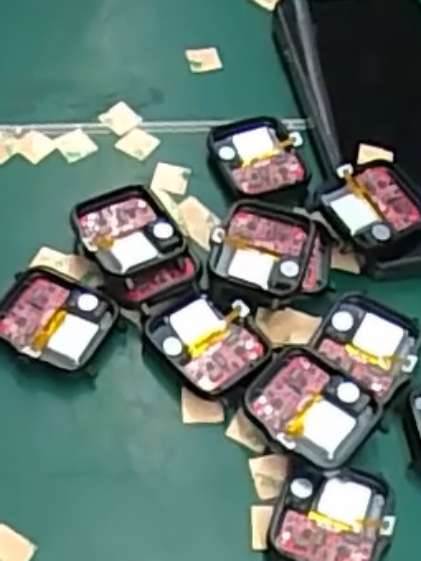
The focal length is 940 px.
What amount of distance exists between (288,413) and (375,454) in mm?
34

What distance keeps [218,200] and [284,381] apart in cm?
9.9

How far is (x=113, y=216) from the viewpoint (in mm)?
377

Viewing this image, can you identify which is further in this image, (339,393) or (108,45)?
(108,45)

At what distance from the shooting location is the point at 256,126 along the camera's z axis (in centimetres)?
42.0

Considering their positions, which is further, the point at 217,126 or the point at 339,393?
the point at 217,126

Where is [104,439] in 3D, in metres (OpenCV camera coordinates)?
(-0.038, 0.057, 0.339)

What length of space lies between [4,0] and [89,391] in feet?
0.761

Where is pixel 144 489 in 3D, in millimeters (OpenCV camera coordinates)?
(-23, 72, 329)

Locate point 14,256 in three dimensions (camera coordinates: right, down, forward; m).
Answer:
(-0.080, -0.010, 0.379)

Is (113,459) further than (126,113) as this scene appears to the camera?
No

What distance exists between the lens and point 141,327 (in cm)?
36.4

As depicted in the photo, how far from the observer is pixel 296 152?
41.1 centimetres

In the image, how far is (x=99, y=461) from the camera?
333 millimetres

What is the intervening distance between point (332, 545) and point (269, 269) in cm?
10.8

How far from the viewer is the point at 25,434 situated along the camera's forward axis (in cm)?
34.0

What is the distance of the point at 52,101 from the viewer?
0.424 metres

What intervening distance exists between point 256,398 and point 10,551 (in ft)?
0.326

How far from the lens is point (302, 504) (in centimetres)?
32.5

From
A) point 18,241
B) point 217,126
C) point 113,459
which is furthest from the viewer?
point 217,126

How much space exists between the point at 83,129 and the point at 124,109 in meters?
0.022

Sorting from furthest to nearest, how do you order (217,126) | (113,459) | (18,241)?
(217,126) > (18,241) > (113,459)

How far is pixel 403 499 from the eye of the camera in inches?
13.13
